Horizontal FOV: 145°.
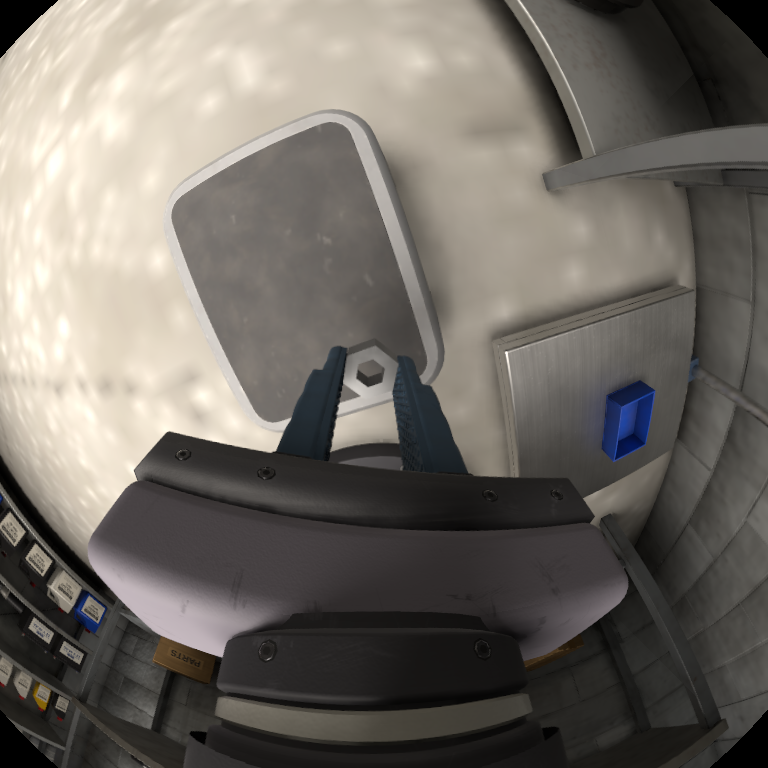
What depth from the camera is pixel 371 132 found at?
0.203 meters

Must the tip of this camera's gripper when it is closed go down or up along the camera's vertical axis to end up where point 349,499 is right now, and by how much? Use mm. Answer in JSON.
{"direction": "down", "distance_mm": 38}

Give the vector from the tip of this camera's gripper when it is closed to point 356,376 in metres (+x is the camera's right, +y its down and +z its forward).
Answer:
(-0.009, 0.007, -0.009)

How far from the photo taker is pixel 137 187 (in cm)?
35.3

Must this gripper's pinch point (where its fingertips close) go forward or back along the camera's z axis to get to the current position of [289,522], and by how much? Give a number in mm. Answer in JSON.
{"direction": "back", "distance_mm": 151}

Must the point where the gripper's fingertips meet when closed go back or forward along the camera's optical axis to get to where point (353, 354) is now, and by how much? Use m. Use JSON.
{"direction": "back", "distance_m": 0.020}

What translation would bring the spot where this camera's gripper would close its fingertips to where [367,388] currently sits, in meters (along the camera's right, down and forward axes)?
(-0.001, 0.014, -0.009)

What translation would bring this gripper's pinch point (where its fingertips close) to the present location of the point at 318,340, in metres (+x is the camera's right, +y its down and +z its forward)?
(-0.052, -0.029, 0.069)

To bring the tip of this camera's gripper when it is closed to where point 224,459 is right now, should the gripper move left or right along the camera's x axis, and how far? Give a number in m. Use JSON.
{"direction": "left", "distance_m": 0.032}

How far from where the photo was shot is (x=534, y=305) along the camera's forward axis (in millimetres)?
484

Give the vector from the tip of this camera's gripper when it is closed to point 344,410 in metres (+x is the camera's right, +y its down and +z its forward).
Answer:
(-0.031, 0.039, 0.102)

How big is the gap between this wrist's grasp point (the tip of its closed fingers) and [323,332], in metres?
0.088

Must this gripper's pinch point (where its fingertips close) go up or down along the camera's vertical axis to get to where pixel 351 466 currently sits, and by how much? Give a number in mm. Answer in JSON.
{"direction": "down", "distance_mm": 33}

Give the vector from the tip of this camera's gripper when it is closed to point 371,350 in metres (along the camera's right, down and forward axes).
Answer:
(0.002, -0.009, -0.020)

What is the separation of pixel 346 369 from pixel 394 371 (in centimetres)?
3.1

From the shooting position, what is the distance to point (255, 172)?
207 millimetres

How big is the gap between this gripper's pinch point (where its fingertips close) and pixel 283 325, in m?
0.113

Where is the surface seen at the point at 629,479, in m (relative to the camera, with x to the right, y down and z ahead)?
(0.774, 0.301, 0.703)

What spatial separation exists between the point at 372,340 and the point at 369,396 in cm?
3.7
